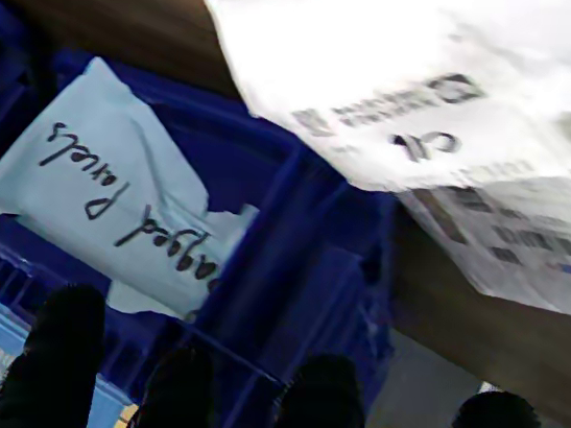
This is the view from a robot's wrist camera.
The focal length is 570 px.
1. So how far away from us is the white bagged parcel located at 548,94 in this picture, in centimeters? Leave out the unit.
15.0
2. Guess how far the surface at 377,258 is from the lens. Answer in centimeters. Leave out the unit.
26.6
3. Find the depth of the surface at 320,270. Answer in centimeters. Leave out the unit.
22.0
